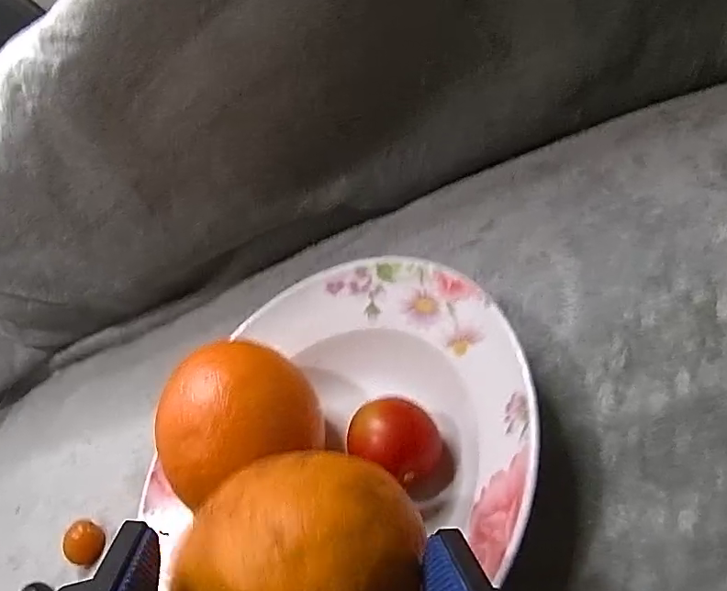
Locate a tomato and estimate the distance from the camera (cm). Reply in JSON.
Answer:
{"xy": [396, 443], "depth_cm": 17.5}

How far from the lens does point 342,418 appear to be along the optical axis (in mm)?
225

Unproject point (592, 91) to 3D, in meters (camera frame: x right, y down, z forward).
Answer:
(0.104, -0.095, 0.230)

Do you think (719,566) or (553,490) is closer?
(719,566)

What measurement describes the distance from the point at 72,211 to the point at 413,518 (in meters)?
0.27

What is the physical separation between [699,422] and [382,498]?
101 millimetres

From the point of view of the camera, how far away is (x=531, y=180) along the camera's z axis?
0.25m

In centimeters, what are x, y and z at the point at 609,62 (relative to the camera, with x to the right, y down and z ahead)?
(11.0, -10.5, 21.8)

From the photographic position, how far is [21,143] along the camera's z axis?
0.26 m

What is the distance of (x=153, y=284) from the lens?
357 mm

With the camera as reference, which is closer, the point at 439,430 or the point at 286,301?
the point at 439,430

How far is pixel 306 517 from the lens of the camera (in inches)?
4.26

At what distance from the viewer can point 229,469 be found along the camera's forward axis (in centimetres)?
17.6

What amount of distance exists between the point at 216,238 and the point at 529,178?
0.17 metres

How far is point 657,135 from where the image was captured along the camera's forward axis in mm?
216

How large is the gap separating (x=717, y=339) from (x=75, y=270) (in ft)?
1.18

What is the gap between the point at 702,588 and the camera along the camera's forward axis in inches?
4.53

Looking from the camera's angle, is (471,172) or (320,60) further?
(471,172)

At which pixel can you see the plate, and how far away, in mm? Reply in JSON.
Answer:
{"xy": [520, 402], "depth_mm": 154}
